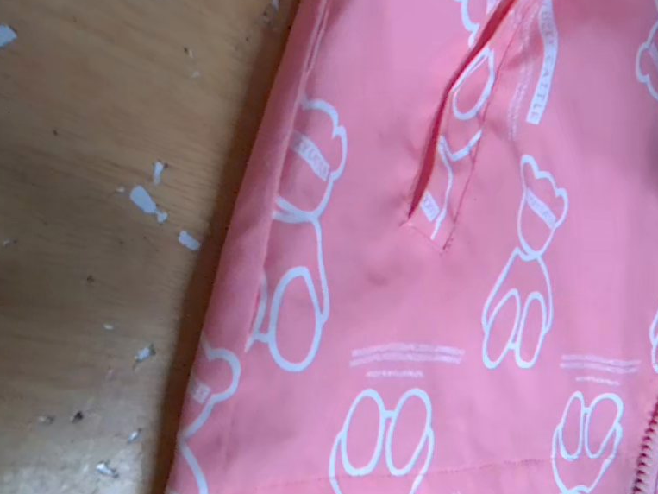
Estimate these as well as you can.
Please identify which of the point at [633, 428] and the point at [191, 64] is nearest the camera.
Pretty sure it's the point at [191, 64].

The point at [63, 399] is how far from the camera? [m]
Looks like 0.132 m.

Would the point at [530, 123] be more than 0.091 m from the camera in this shot? Return a boolean.
true

How much distance separates the camera from the point at [103, 392]? [m]
I'd say 0.137 m.

In three-dimensional space, how far apart are the point at [315, 62] and the point at [530, 123]? [m]
I get 0.083 m.

From the camera, how far is the point at [315, 62]? [m]
The camera is 0.150 m from the point at [315, 62].

distance from camera to the point at [317, 459]? [m]
0.168 m, roughly.

